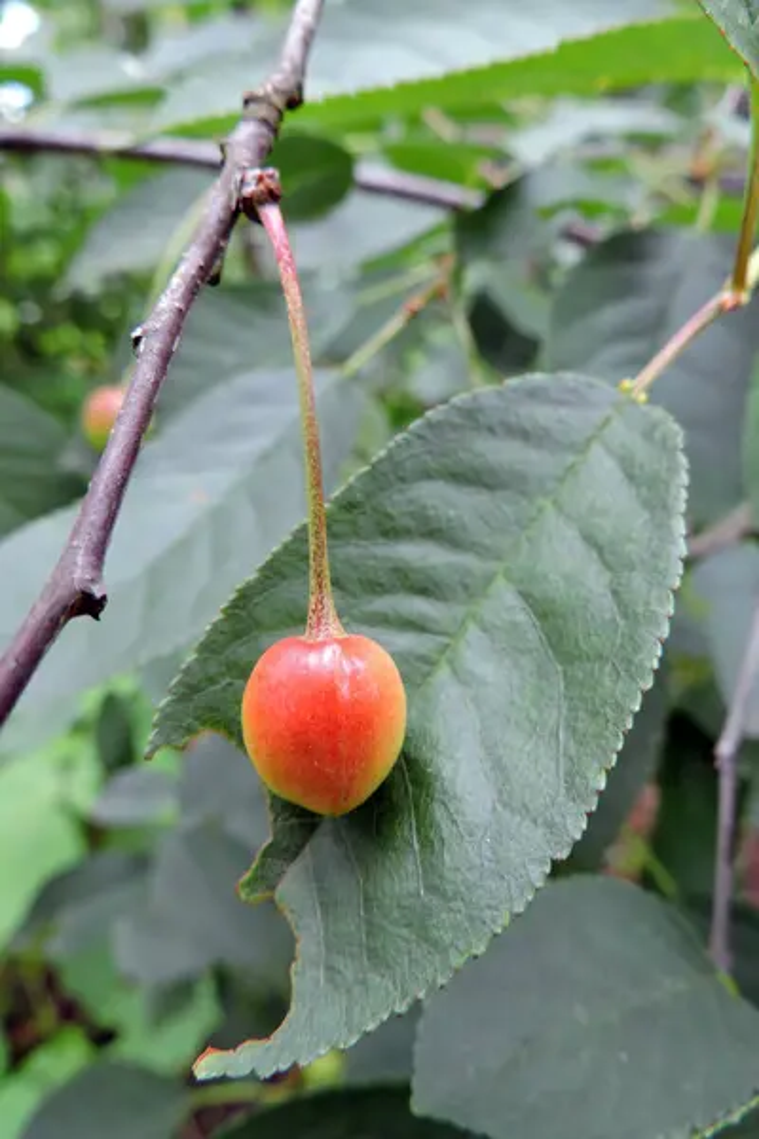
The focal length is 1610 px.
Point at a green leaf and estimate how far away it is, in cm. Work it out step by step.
Location: (482, 676)
Endpoints: (289, 1064), (591, 380)
Size in pixels = √((591 - 289)² + (1064 - 380)²) = 748 px
Physical size ≈ 7.3 cm
Depth = focal length · physical size / size in pixels = 1610 · 7.3 / 748 = 15.7 cm
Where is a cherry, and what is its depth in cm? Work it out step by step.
Location: (327, 667)
Endpoints: (270, 183), (333, 815)
Size in pixels = √((333 - 270)² + (815 - 183)²) = 635 px
Physical size ≈ 5.6 cm
Depth = focal length · physical size / size in pixels = 1610 · 5.6 / 635 = 14.2 cm
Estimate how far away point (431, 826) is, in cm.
15.0
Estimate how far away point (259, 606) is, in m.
0.160
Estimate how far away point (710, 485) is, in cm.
22.9
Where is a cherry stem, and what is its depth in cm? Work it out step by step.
Location: (308, 420)
Endpoints: (277, 204), (331, 636)
Size in pixels = √((331 - 277)² + (636 - 204)²) = 435 px
Physical size ≈ 3.9 cm
Depth = focal length · physical size / size in pixels = 1610 · 3.9 / 435 = 14.4 cm
